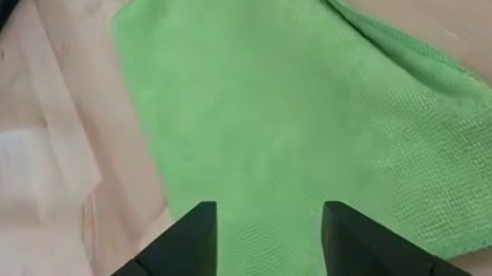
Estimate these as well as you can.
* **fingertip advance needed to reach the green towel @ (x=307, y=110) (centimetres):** 14.9
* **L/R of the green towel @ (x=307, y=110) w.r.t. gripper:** right
